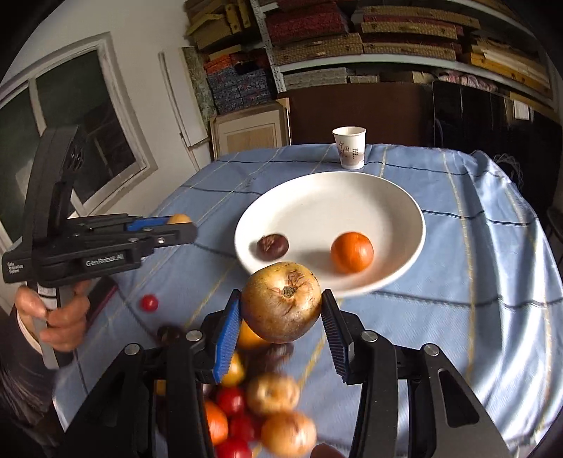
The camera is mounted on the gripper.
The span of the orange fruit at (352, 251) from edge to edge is 4.8 cm.
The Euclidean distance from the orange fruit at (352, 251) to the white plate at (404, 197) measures 14.6 cm.
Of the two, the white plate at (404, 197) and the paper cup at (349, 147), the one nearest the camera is the white plate.
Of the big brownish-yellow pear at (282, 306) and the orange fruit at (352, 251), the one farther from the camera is the orange fruit.
